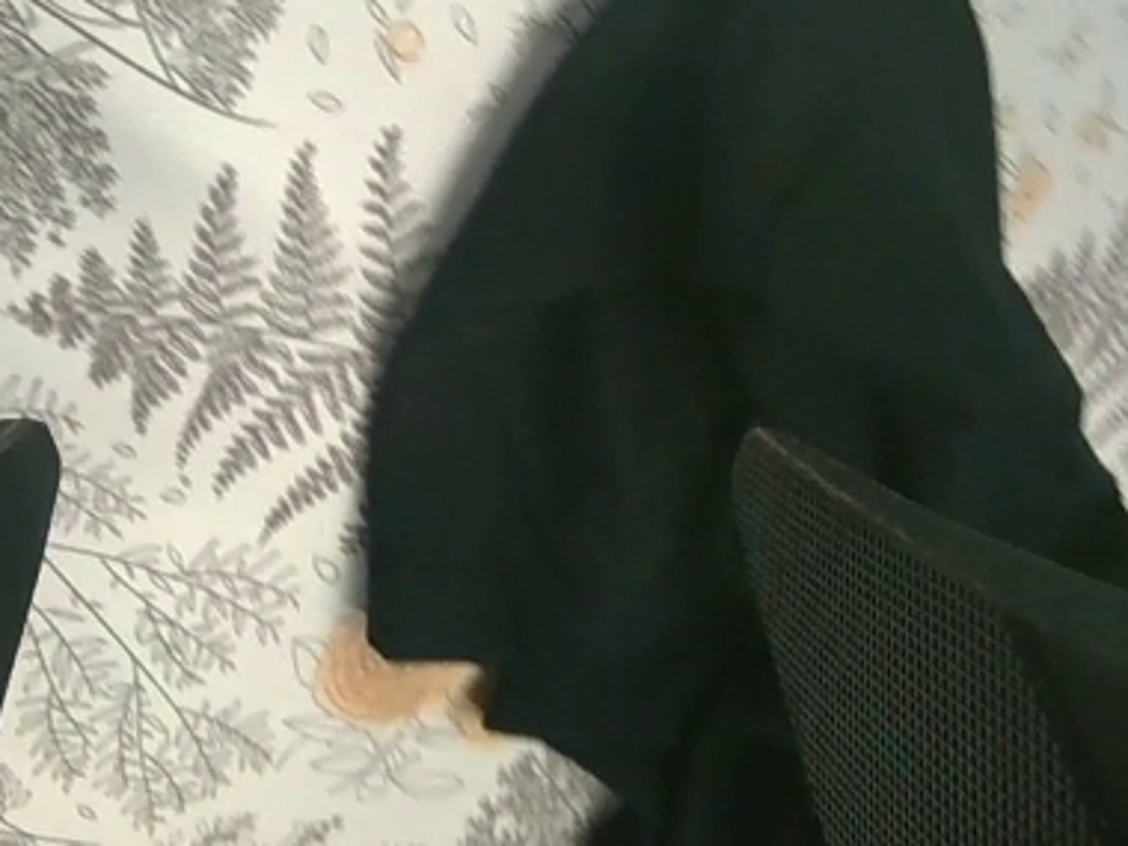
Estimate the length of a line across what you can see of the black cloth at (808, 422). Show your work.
Physical span ≈ 18.2 cm
Edge pixels: (370, 581), (1046, 337)
Span in pixels = √((1046 - 370)² + (581 - 337)²) = 719 px
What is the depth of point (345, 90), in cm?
24.6
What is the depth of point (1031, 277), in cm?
34.8
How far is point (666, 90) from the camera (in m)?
0.24
